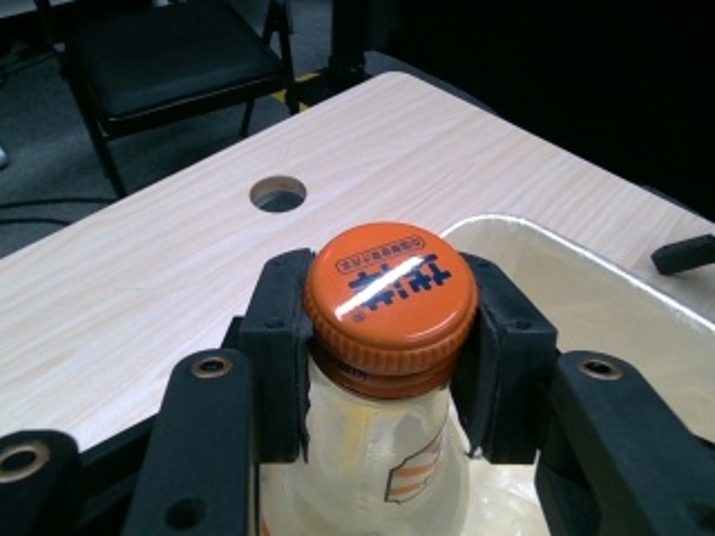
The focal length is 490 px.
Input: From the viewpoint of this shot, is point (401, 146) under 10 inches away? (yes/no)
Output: No.
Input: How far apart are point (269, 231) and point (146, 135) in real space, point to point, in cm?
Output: 135.4 centimetres.
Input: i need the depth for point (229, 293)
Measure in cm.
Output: 35.1 centimetres.
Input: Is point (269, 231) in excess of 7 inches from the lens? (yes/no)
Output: Yes.
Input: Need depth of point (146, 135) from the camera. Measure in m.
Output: 1.535 metres.
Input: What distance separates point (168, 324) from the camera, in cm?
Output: 33.0 centimetres.
